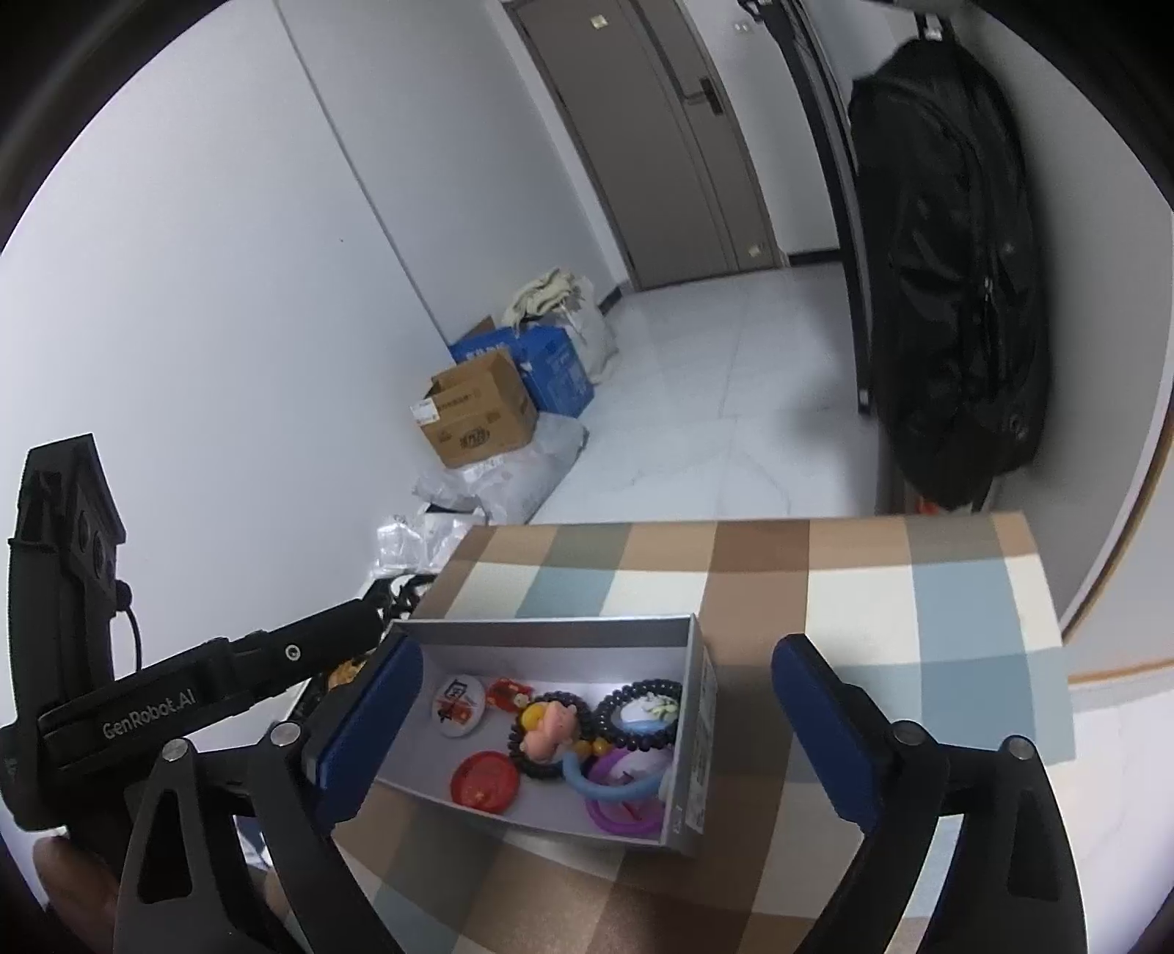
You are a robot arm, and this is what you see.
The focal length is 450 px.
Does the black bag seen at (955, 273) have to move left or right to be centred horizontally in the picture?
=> left
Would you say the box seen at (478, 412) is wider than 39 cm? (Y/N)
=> N
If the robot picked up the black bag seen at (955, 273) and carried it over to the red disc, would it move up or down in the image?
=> down
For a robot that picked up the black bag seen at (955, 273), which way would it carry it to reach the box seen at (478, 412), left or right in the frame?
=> left
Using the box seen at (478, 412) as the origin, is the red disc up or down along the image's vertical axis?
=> down
